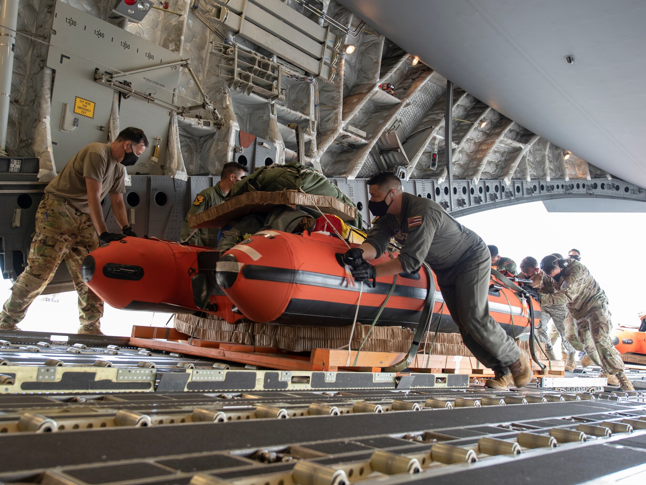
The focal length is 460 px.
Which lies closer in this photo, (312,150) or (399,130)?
(312,150)

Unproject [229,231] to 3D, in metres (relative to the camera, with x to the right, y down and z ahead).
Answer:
(-0.89, -0.10, 4.39)

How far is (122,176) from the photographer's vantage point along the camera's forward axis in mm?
4641

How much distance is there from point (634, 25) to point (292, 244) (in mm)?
6210

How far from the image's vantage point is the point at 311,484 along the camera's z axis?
0.89m

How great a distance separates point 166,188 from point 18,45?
7.27ft

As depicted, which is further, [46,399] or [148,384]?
[148,384]

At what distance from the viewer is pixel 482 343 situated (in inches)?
146

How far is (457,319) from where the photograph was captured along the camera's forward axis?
388 centimetres

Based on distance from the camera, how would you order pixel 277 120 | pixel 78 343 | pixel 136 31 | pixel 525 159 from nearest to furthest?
pixel 78 343 < pixel 136 31 < pixel 277 120 < pixel 525 159

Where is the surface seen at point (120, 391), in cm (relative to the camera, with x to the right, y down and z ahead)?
(-80, 59, 184)

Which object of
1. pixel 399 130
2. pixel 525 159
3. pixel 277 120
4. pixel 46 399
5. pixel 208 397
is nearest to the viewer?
pixel 46 399

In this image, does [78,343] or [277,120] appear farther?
[277,120]

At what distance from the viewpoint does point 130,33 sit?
5.85 metres

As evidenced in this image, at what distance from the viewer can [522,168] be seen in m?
12.7

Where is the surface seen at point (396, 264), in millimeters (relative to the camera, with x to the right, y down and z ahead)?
(511, 150, 3232)

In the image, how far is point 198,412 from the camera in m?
1.42

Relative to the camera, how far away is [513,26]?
22.9 feet

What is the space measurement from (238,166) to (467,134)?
7.09m

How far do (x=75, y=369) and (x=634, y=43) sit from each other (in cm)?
819

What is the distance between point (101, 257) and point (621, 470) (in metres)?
3.41

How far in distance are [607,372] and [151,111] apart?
6.47 meters

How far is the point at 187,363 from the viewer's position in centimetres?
294
